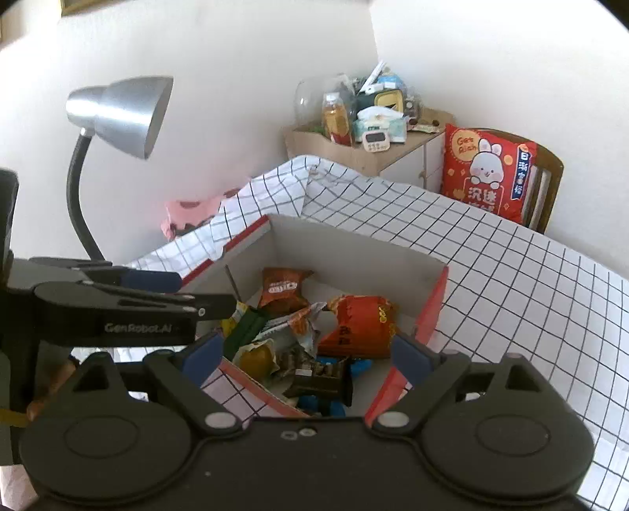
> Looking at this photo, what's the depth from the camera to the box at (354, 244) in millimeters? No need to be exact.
approximately 367 mm
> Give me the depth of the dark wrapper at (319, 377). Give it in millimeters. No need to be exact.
approximately 266 mm
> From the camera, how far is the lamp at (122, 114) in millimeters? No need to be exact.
approximately 292 mm
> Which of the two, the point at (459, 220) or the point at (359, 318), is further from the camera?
the point at (459, 220)
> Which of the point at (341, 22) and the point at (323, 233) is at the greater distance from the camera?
the point at (341, 22)
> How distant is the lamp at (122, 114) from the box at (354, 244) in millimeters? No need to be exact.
approximately 360 mm
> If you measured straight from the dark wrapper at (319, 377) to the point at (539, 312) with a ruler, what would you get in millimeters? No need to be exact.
approximately 334 mm
